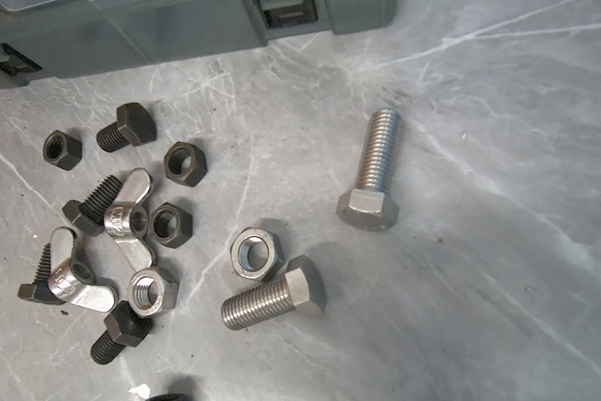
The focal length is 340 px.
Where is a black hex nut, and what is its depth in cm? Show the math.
Location: (62, 147)
Edges: (44, 142), (80, 159)
Apparent span = √((80 − 44)² + (159 − 142)²) = 40 px
Actual span ≈ 2.7 cm
Depth = focal length × actual span ÷ apparent span = 340 × 2.7 ÷ 40 = 23.0 cm
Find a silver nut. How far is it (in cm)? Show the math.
Location: (255, 237)
Edges: (230, 248), (283, 260)
Apparent span = √((283 − 230)² + (260 − 248)²) = 54 px
Actual span ≈ 2.7 cm
Depth = focal length × actual span ÷ apparent span = 340 × 2.7 ÷ 54 = 17.0 cm
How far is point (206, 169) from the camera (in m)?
0.193
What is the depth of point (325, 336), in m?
0.162
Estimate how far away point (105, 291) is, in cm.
20.0
